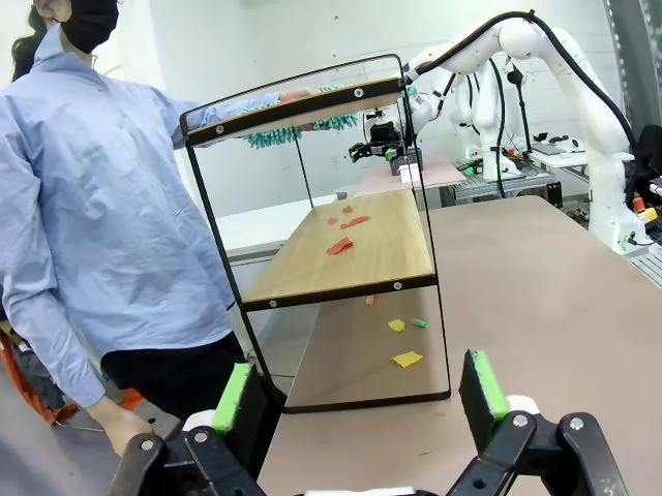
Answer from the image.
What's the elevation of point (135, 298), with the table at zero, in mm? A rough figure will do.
138

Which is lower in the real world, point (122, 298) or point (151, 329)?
point (151, 329)

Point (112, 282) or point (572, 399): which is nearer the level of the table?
point (572, 399)

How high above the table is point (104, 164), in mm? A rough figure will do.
354

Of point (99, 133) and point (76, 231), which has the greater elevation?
point (99, 133)

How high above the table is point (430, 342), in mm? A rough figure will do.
0

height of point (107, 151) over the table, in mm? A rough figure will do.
373

